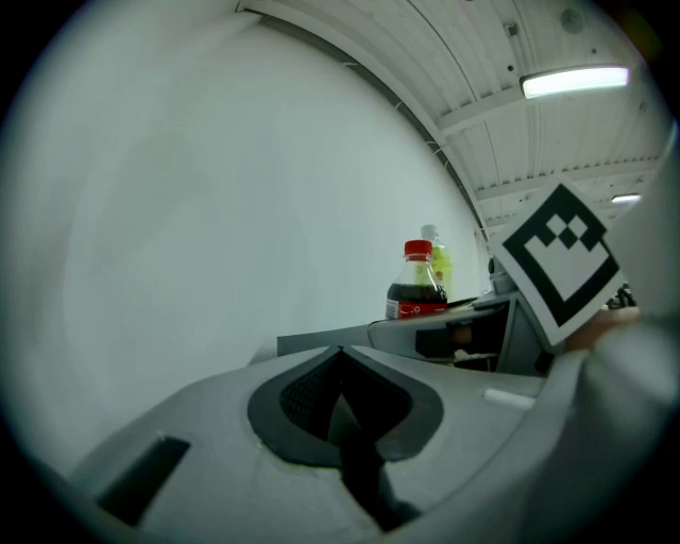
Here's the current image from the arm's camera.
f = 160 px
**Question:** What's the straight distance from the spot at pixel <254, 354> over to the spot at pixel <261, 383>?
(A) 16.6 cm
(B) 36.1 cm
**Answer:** B

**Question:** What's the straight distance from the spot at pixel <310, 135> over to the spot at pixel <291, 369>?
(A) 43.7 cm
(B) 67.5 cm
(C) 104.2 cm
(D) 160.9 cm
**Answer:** B

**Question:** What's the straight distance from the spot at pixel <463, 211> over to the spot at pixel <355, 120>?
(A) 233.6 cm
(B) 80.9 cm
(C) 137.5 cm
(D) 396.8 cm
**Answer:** A

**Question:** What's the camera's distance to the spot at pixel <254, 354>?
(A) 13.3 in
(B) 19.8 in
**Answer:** A

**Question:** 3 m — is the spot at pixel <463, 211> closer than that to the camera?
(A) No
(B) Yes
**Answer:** B

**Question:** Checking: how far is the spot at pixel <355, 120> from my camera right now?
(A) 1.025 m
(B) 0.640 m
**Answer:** B

